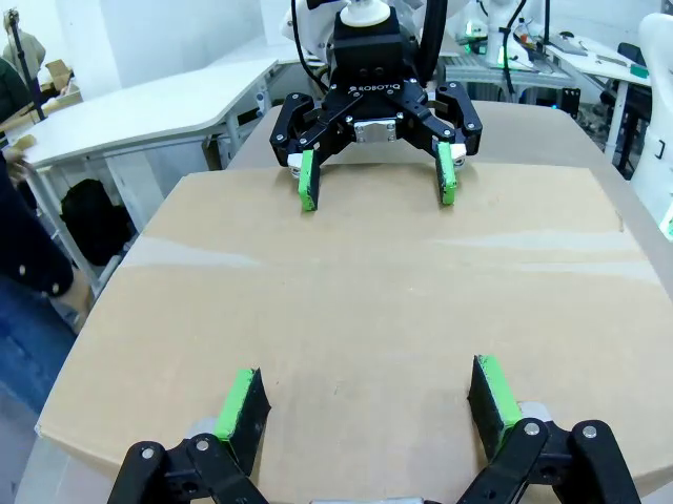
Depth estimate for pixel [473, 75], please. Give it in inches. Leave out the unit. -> 54.0
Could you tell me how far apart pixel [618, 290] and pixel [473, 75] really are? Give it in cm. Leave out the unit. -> 149.0
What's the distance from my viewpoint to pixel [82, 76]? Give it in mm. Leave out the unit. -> 1245
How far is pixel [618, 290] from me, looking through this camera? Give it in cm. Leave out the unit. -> 16.1
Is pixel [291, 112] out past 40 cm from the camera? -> no
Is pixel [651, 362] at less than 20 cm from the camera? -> yes
